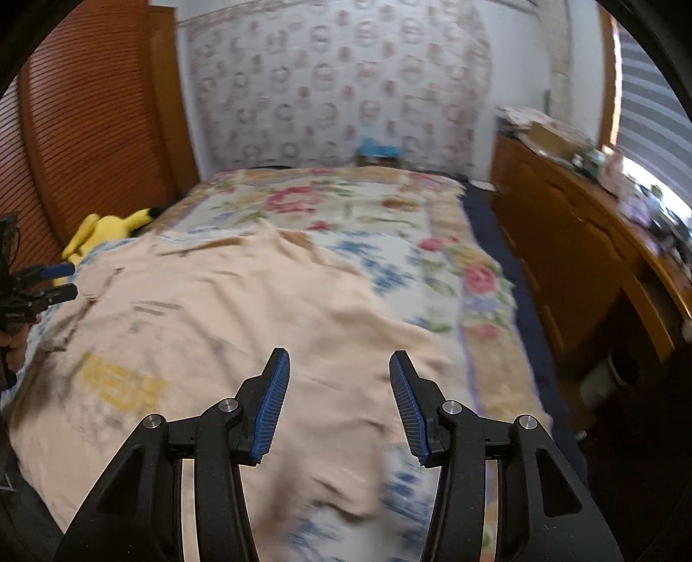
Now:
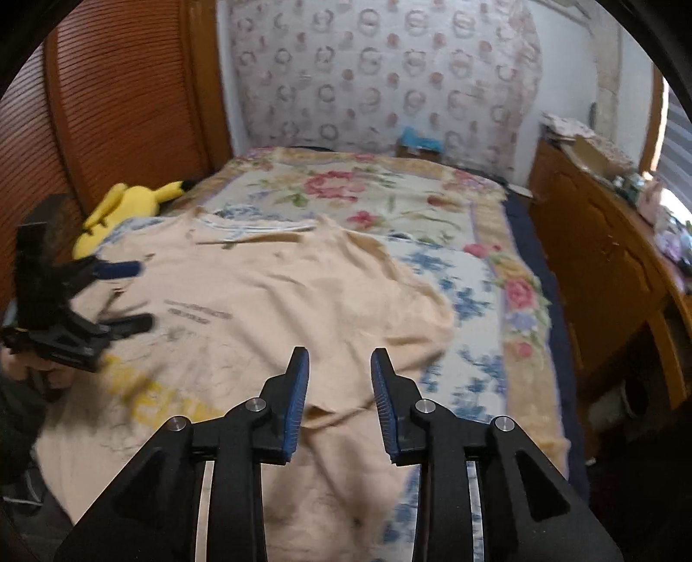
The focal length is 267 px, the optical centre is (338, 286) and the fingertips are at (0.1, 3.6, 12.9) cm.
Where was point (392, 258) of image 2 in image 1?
[324, 250]
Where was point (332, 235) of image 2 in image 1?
[267, 234]
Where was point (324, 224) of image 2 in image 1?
[263, 227]
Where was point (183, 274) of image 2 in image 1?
[147, 281]
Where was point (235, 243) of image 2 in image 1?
[188, 251]
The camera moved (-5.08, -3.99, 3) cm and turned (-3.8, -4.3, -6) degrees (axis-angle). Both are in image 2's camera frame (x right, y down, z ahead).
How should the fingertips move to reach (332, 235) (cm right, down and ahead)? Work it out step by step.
Match in image 1: (267, 234)
Lens distortion: small
With the camera's turn undone = (267, 234) rotated by (3.8, 4.3, 6) degrees = (294, 210)
Disparity in x = 294 - 332 = -38 px
Pixels from centre = 294 - 338 = -44 px
Depth = (focal length · move right - pixels from centre · move ahead) / disparity = (267 · (-5.08) - (-44) · 3) / (-38) = (-1356.36 - (-132)) / (-38) = -1224.36 / (-38) = 32.2 cm
Right of the camera = (x - centre x) · depth / focal length = (332 - 338) · 32.2 / 267 = -0.7 cm
Down from the camera = (y - centre y) · depth / focal length = (235 - 286) · 32.2 / 267 = -6.2 cm
Offset = (right, down, depth) - fingertips = (-0.7, -6.2, 32.2) - (0.1, 3.6, 12.9) = (-0.8, -9.8, 19.3) cm
If I closed now, would that point be between the fingertips? no
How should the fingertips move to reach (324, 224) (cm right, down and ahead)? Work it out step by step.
Match in image 1: (263, 227)
Lens distortion: too large to triangulate
Depth ≈ 33.1 cm
Right of the camera = (x - centre x) · depth / focal length = (324 - 338) · 33.1 / 267 = -1.7 cm
Down from the camera = (y - centre y) · depth / focal length = (224 - 286) · 33.1 / 267 = -7.7 cm
Offset = (right, down, depth) - fingertips = (-1.7, -7.7, 33.1) - (0.1, 3.6, 12.9) = (-1.8, -11.3, 20.2) cm
If I closed now, would that point be between the fingertips? no
